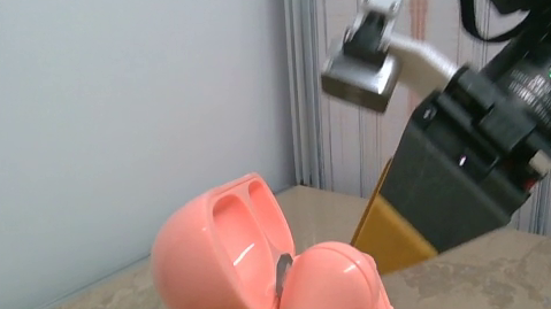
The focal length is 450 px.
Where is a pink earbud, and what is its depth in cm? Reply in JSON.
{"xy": [328, 303], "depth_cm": 6.5}
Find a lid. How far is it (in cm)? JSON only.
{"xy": [219, 252], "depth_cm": 5.9}
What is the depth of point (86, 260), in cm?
68.9
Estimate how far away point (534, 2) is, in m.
0.225
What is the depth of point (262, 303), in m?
0.066
